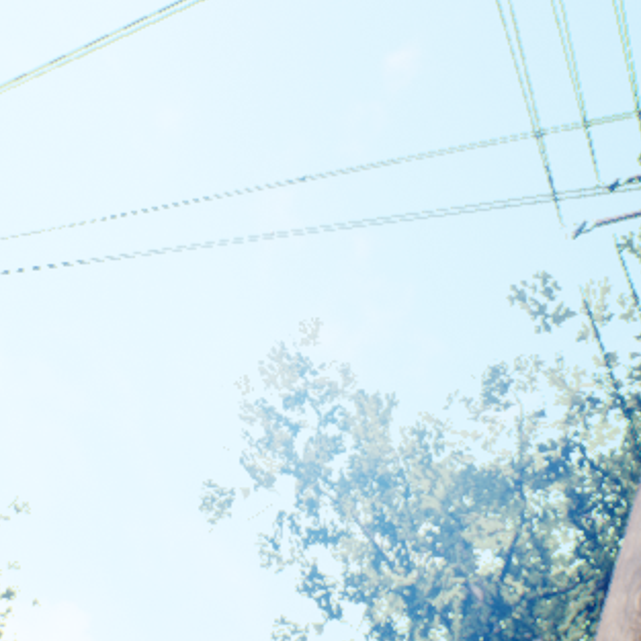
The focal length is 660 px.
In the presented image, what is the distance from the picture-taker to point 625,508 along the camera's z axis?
9.52m

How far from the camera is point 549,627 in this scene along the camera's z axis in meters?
11.2

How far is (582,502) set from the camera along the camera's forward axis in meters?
15.0

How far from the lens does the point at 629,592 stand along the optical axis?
6.69 ft

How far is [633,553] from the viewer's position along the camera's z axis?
219 centimetres

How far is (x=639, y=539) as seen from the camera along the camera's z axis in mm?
2247
